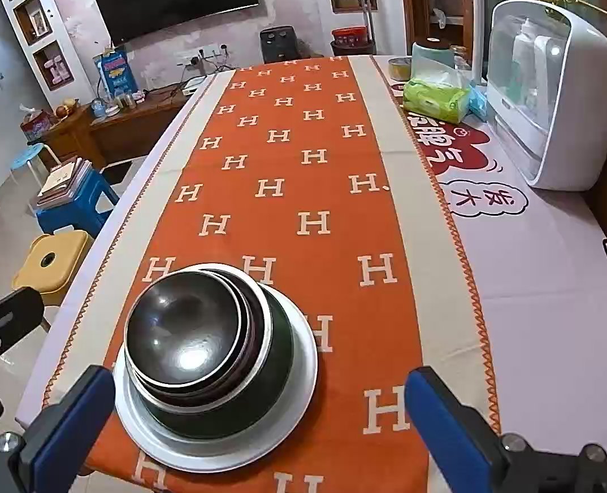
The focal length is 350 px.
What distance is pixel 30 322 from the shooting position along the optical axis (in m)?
0.109

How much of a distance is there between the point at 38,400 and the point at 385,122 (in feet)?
2.507

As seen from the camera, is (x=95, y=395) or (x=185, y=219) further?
(x=185, y=219)

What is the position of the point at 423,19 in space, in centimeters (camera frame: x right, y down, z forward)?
(63.1, -113.2, 138.4)

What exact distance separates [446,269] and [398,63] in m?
0.641

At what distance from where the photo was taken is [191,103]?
89.3cm

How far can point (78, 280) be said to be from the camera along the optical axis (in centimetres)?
46.3

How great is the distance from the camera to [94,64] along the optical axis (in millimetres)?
2035

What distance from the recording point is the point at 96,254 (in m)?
0.497

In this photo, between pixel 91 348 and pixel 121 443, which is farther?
pixel 91 348

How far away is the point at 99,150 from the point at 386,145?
2.410m

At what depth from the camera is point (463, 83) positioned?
0.608m

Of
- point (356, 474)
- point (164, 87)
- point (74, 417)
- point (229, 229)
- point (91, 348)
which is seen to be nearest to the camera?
point (74, 417)

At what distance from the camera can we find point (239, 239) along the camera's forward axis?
0.476 meters

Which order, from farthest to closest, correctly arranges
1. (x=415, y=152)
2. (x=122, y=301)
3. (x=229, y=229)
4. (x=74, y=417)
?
(x=415, y=152)
(x=229, y=229)
(x=122, y=301)
(x=74, y=417)

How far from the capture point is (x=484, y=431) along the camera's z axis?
7.5 centimetres

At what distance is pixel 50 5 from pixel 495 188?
2.898 metres

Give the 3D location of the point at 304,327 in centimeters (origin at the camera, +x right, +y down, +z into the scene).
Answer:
(0.2, 8.3, 35.1)

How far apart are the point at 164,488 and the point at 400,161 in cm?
56.9

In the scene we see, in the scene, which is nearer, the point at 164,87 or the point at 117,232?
the point at 117,232

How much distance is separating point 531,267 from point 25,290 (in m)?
0.501

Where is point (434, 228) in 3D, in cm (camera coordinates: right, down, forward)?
(18.0, -2.5, 44.8)

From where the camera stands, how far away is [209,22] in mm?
1926
